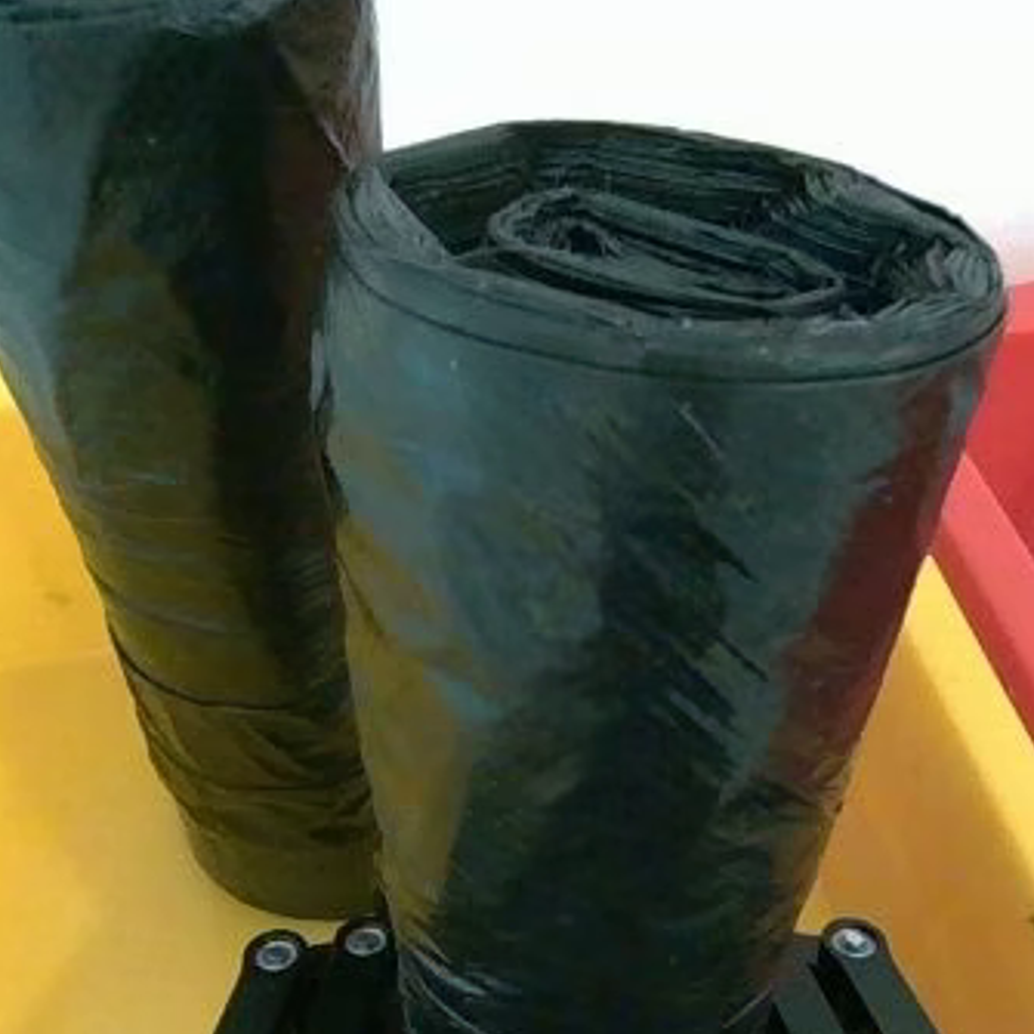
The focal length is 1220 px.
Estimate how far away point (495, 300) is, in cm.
7.4
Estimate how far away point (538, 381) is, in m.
0.075
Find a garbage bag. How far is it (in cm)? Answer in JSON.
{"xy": [655, 375], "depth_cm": 7.3}
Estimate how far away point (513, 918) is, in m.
0.110
